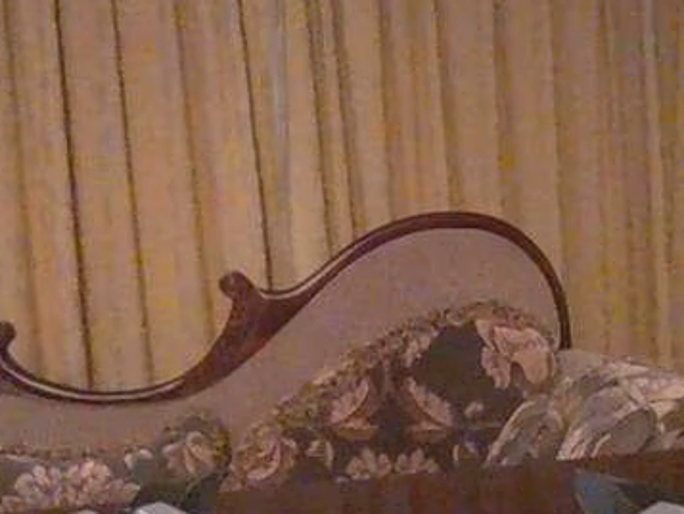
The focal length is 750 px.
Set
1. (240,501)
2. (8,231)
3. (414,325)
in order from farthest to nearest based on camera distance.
(8,231) → (414,325) → (240,501)

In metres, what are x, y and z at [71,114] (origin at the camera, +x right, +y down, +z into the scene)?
(-0.804, -0.423, 2.283)

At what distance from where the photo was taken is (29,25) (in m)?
2.27

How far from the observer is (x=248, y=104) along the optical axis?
2309mm

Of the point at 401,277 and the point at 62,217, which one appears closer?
the point at 401,277

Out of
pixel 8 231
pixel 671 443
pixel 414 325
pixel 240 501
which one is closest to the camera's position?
pixel 240 501

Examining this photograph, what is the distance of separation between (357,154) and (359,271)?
64.6cm

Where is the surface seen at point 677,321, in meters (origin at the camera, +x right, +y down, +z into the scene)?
(1.109, 0.212, 2.432)

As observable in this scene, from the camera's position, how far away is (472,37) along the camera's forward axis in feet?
7.89

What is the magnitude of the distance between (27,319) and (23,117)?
0.60 m

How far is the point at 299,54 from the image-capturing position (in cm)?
233.5

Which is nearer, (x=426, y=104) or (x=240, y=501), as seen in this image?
(x=240, y=501)

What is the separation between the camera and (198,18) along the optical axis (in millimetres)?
2308

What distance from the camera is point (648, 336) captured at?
2.44m

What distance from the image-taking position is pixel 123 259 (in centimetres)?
229.9

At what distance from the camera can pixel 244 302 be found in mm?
1822

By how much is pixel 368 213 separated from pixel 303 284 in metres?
0.57

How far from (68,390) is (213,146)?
0.88 m

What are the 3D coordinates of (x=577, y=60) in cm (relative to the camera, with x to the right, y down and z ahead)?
(75.7, -62.9, 242.9)

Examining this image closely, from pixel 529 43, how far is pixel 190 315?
137.3 centimetres

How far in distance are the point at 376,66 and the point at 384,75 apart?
0.123ft

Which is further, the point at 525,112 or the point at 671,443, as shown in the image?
the point at 525,112

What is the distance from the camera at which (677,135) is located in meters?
2.45
